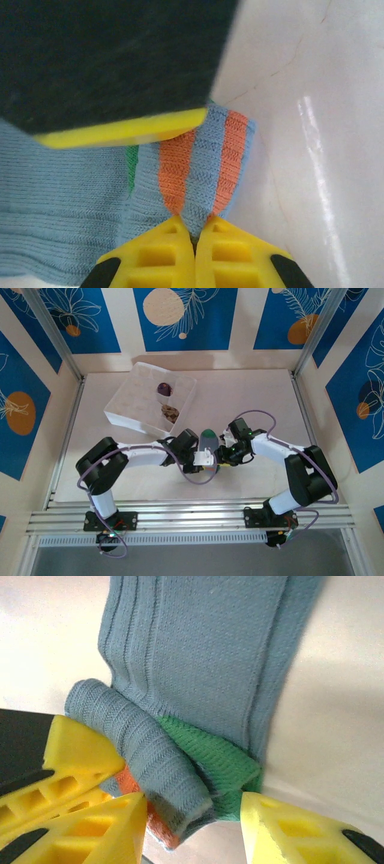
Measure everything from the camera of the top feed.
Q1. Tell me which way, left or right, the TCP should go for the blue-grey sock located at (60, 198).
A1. left

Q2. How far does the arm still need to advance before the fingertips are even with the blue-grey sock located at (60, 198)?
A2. 0.029 m

